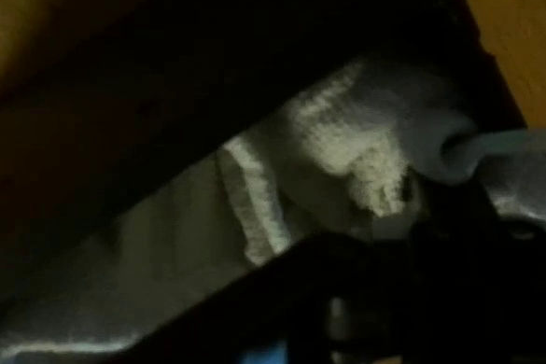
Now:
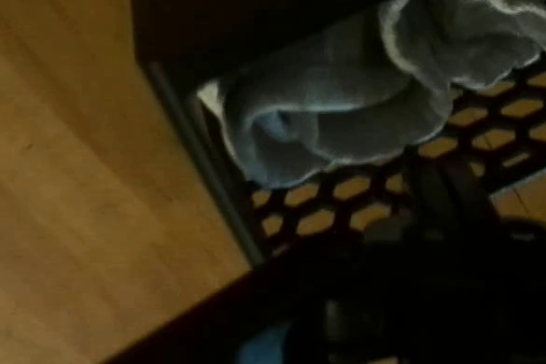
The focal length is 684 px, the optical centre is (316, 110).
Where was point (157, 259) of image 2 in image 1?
out of view
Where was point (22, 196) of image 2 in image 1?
out of view
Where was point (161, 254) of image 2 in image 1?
out of view
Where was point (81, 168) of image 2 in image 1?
out of view
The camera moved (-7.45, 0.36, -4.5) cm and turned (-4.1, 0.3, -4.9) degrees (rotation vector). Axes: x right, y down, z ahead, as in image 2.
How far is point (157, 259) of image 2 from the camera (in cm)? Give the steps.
Same point in image 1: out of view, so can't triangulate
Depth ≈ 33.5 cm
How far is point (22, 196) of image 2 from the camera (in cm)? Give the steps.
Same point in image 1: out of view, so can't triangulate
Depth ≈ 30.4 cm
